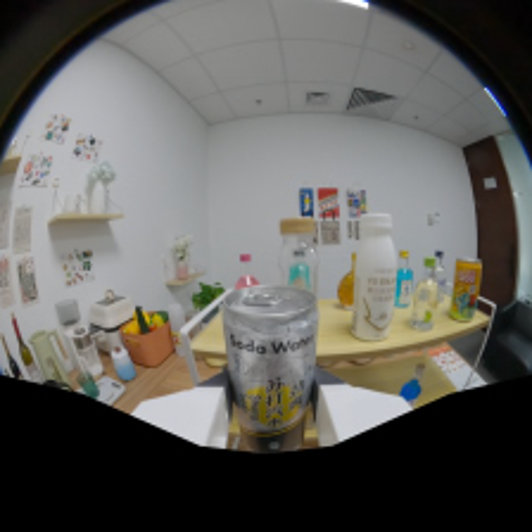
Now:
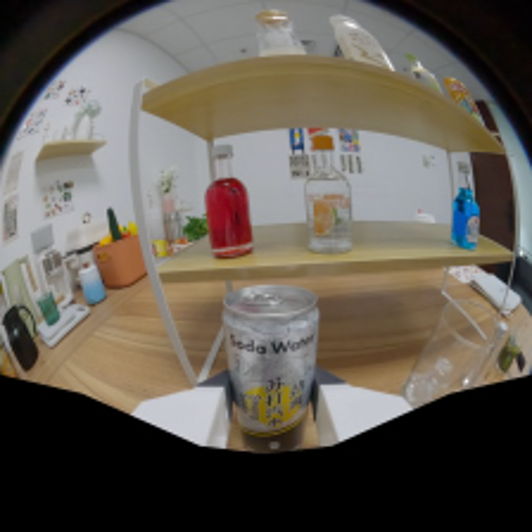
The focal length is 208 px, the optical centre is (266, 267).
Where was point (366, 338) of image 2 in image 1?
hidden
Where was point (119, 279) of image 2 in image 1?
[148, 361]
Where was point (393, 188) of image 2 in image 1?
[396, 252]
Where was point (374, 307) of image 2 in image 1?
hidden
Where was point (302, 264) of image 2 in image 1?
hidden
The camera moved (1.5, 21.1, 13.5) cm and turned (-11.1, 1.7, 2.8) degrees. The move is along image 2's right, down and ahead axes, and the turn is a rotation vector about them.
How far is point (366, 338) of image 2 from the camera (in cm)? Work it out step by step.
In image 1: hidden, so can't triangulate
Depth ≈ 27.6 cm
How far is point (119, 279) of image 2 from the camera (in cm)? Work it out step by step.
In image 1: (148, 361)
Lens distortion: too large to triangulate
Depth ≈ 53.1 cm
